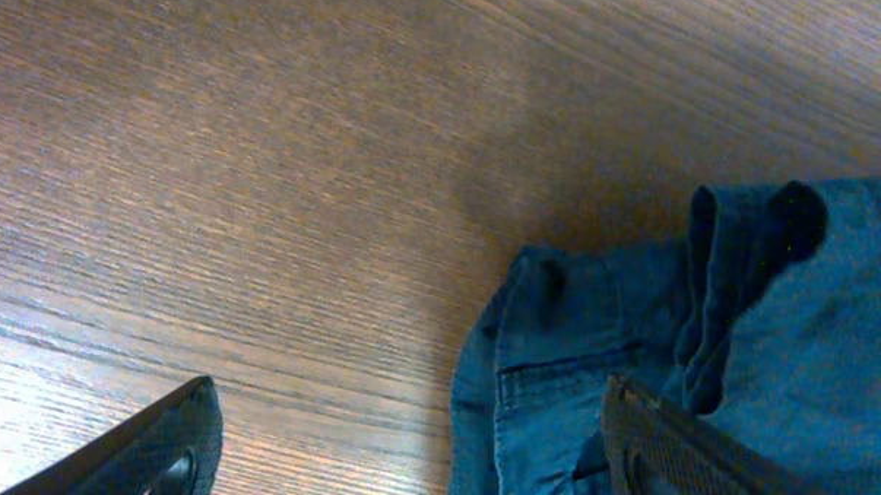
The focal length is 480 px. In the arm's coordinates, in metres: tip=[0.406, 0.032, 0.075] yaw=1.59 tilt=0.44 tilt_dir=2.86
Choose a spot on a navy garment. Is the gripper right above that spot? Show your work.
Navy garment: at (769, 336)
Where the gripper would land: (380, 312)
Error right in the picture ~ 0.121 m
Error up in the picture ~ 0.001 m
Picture right, in the arm's axes = (cos(yaw), sin(yaw)) = (cos(1.59), sin(1.59)) = (-0.019, 1.000)
Picture up, in the arm's axes = (-sin(yaw), cos(yaw)) = (-1.000, -0.019)
Move = error right * picture right + error up * picture up = 0.121 * (-0.019, 1.000) + 0.001 * (-1.000, -0.019) = (-0.003, 0.121) m
Target = tip + move = (0.406, 0.032) + (-0.003, 0.121) = (0.403, 0.153) m
Distance to move = sqrt((-0.003)**2 + 0.121**2) = 0.121 m
Lined up (within 0.02 m)? 0.121 >= 0.02, so no
